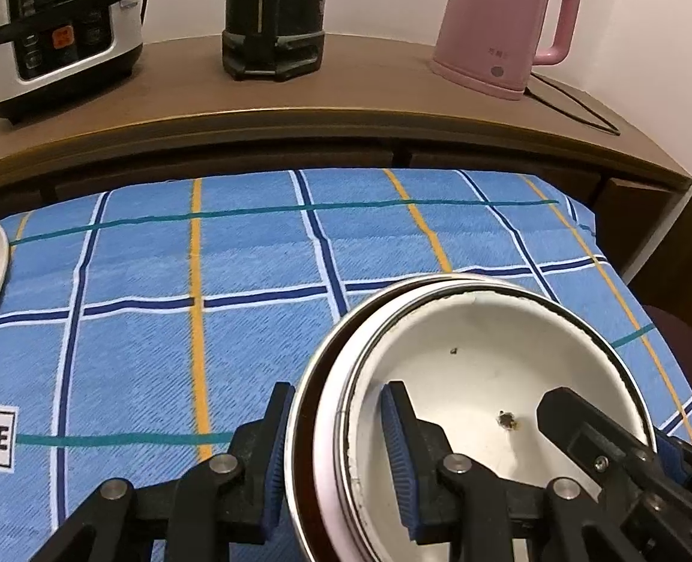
Query: the depth at the spot at 143,406?
A: 0.15 meters
B: 0.32 meters
C: 0.69 meters
Result: A
Query: In the actual world, the spot at 279,242 is how far from the spot at 325,461?
A: 0.18 meters
B: 0.11 meters
Result: A
Query: I need to know which is nearer the camera, the spot at 279,242 or the spot at 587,47.
A: the spot at 279,242
B: the spot at 587,47
Result: A
Query: As seen in the photo, which lies farther from the camera: the spot at 325,461 or the spot at 219,104?
A: the spot at 325,461
B: the spot at 219,104
Result: B
